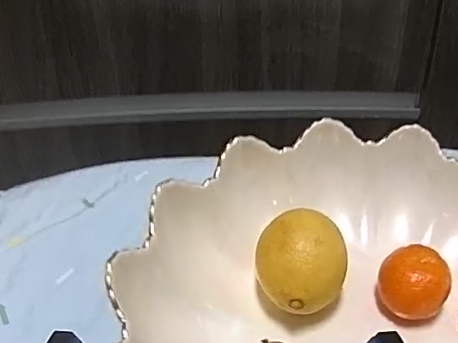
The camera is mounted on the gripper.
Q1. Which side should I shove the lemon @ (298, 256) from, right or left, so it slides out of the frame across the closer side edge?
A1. left

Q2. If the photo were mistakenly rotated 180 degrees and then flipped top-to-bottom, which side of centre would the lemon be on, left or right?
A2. left

